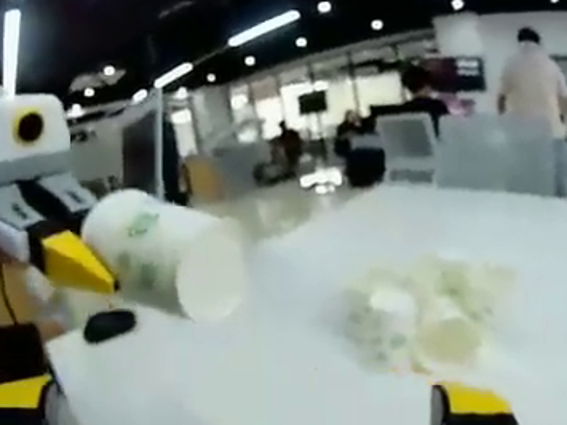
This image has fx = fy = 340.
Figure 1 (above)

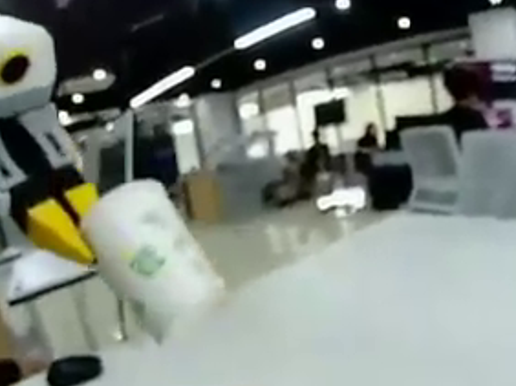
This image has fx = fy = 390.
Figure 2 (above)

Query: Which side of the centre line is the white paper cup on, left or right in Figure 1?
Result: Left
